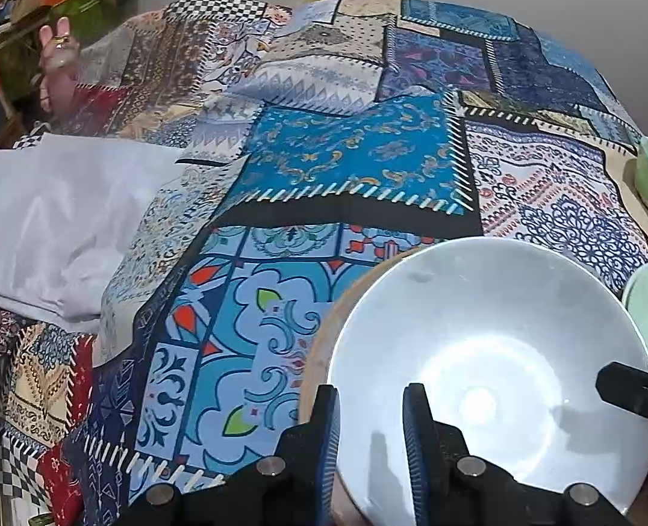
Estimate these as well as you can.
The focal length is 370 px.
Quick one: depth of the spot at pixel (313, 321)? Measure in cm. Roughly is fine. approximately 19 centimeters
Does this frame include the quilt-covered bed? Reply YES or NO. YES
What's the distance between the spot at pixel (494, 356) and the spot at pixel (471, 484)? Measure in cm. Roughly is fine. approximately 9 centimeters
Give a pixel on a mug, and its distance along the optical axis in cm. no mug visible
